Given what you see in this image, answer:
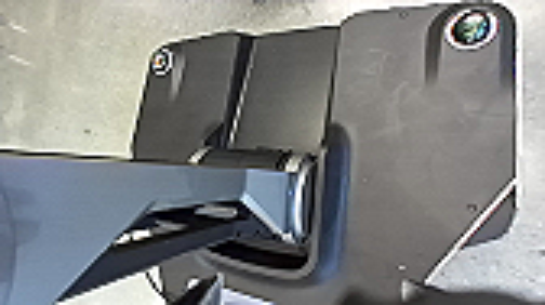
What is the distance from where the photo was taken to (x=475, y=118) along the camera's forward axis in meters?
0.363

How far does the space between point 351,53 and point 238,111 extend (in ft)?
0.740

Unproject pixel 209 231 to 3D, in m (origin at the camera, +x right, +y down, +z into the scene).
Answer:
(-0.055, 0.071, 0.260)

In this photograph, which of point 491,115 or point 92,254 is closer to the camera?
point 92,254

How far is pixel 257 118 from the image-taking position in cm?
53.2

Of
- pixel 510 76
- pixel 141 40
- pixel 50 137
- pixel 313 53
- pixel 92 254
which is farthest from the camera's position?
pixel 50 137

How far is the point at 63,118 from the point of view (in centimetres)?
119.8

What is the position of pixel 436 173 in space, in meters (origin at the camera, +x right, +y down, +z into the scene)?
(0.207, 0.027, 0.368)

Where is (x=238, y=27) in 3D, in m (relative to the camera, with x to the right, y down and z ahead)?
(-0.098, -0.368, 0.862)

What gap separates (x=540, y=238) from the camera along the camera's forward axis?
54.1cm

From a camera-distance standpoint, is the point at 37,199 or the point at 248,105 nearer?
the point at 37,199

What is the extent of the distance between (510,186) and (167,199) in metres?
0.369

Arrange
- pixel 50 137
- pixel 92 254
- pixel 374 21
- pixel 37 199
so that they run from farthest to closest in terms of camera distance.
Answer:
1. pixel 50 137
2. pixel 374 21
3. pixel 92 254
4. pixel 37 199

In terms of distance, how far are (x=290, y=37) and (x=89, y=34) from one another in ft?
3.299

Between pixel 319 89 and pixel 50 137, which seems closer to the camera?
pixel 319 89

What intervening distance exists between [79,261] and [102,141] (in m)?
1.076

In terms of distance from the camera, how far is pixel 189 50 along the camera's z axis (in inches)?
23.50

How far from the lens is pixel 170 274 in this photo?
513 mm

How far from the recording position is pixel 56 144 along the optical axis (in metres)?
1.206

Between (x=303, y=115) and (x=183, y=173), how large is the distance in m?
0.304

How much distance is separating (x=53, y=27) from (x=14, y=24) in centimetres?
34.4

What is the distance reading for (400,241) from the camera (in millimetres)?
364

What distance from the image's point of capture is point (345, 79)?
0.437m
